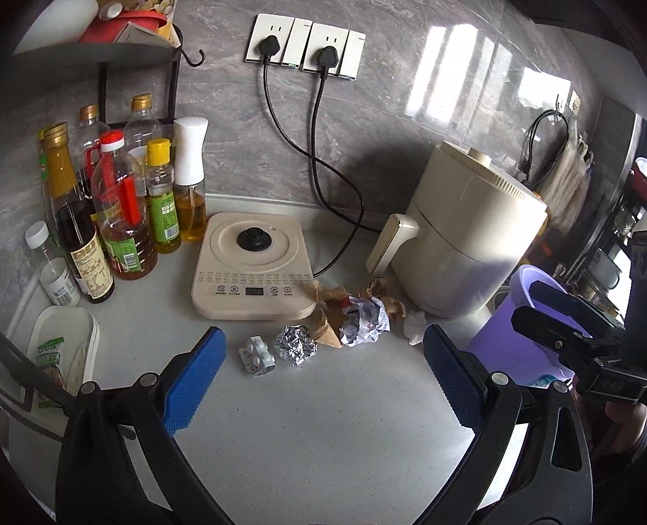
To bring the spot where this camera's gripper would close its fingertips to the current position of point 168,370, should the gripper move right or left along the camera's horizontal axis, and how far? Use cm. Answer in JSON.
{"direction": "left", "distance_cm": 5.5}

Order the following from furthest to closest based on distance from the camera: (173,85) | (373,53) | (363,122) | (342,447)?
(363,122) > (373,53) > (173,85) > (342,447)

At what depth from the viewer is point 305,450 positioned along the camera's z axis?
0.660ft

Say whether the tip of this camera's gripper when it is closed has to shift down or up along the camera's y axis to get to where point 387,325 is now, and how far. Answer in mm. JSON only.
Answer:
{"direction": "down", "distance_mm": 44}

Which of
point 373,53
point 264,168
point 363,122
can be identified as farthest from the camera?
point 264,168

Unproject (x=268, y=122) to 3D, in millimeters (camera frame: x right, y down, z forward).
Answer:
(-90, -225, 359)

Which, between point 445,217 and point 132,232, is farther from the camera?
point 445,217

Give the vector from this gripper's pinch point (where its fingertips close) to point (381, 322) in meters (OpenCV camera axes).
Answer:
(0.068, 0.038, 0.145)

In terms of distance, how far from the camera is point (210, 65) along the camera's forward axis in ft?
0.890

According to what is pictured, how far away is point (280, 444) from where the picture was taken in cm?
20.0

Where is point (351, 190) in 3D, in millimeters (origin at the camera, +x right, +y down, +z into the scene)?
(55, -134, 469)

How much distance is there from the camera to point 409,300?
0.410 m

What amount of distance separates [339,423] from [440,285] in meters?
0.245

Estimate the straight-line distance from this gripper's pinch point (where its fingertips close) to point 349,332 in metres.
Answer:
0.184

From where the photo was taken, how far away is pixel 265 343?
0.274 m

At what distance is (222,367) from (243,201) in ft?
0.989

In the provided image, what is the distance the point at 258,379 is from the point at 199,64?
0.433 metres

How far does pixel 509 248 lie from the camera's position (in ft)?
0.963

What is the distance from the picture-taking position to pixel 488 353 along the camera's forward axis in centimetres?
27.1

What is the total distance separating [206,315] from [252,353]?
7.7 cm

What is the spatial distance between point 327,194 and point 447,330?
0.332m

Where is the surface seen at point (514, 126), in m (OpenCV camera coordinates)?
(0.446, -0.309, 0.386)

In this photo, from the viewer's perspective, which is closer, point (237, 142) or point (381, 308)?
point (381, 308)

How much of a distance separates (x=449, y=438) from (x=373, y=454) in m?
0.110

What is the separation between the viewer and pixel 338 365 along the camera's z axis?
0.291m

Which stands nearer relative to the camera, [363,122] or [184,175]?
[184,175]

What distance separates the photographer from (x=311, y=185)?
45.2cm
